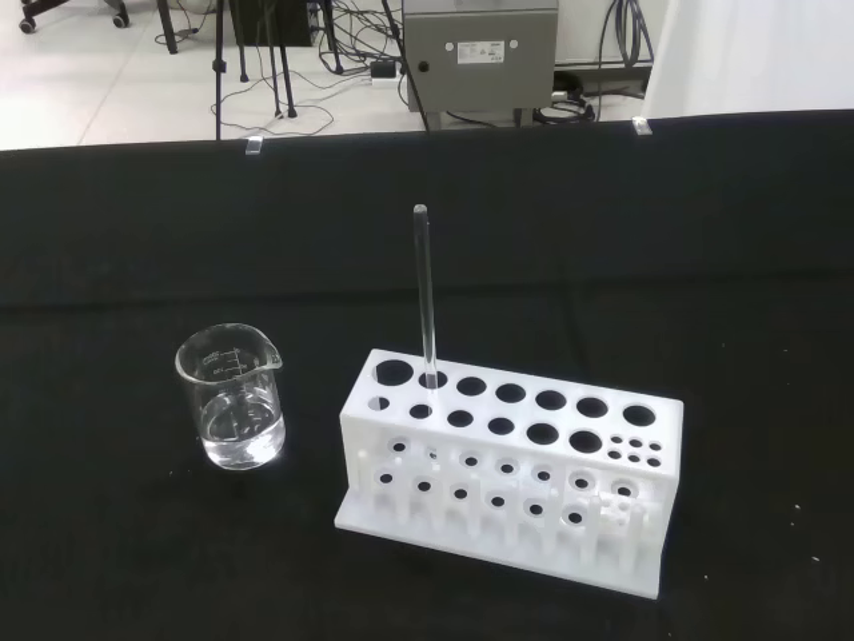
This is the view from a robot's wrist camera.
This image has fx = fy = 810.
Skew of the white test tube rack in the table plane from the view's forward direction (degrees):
73
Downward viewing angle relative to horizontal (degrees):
40
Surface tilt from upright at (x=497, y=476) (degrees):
2
